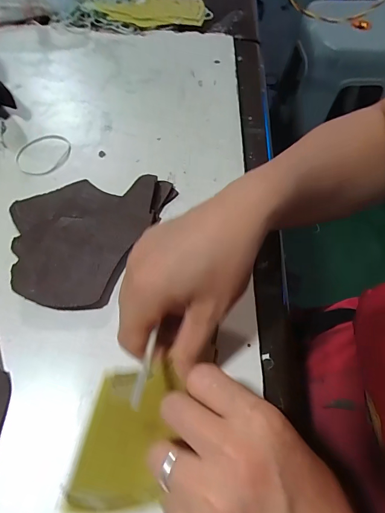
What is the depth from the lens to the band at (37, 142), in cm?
36.4
